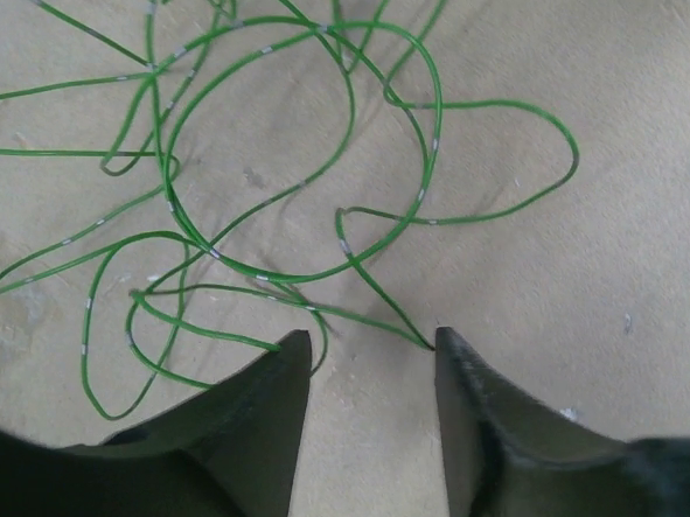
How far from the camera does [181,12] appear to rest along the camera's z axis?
0.596 feet

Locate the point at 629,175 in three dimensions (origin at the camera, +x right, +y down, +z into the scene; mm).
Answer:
(92, -27, 152)

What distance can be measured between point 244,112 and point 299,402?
4.20 inches

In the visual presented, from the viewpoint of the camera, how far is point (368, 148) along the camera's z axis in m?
0.17

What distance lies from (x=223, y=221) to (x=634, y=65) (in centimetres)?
14.8

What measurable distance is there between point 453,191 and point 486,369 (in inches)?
2.95

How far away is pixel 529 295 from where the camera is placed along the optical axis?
0.16 metres

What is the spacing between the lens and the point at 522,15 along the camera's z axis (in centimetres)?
15.4

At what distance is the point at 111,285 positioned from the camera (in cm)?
20.2

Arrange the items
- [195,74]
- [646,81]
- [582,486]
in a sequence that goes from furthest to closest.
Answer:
[195,74], [646,81], [582,486]

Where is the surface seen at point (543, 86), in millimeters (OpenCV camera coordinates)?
(64, -55, 155)

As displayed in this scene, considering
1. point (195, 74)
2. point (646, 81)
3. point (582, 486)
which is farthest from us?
point (195, 74)

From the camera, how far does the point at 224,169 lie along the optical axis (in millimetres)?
185

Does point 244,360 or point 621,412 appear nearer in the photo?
point 621,412

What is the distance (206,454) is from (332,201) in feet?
0.40

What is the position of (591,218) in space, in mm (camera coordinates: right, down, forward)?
(81, -13, 156)

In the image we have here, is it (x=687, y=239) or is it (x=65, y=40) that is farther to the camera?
(x=65, y=40)

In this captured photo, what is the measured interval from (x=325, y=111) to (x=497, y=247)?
2.96 inches

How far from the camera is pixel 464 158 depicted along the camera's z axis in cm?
16.4

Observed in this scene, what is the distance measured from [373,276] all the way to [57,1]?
0.15m

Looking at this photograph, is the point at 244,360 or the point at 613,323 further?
the point at 244,360

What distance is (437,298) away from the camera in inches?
6.76

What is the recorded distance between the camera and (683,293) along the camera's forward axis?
0.498 ft
